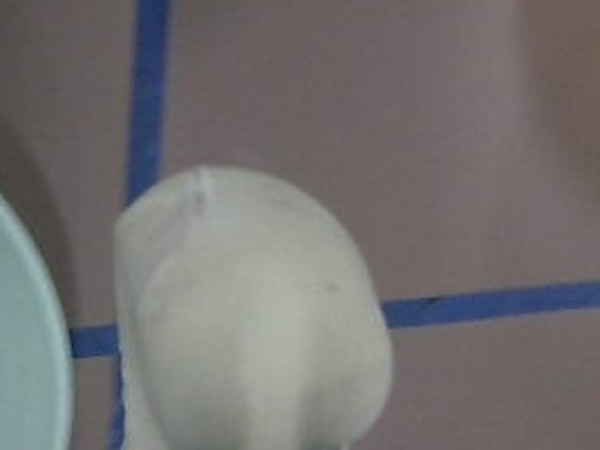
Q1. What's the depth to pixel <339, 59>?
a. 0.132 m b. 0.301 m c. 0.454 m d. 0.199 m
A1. b

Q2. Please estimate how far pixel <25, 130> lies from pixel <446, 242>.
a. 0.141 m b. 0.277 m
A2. a

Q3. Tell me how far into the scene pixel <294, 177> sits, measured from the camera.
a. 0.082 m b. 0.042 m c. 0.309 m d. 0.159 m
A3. c

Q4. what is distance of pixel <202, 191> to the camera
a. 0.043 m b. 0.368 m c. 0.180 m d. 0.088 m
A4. c

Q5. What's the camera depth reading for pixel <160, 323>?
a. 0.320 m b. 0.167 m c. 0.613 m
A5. b

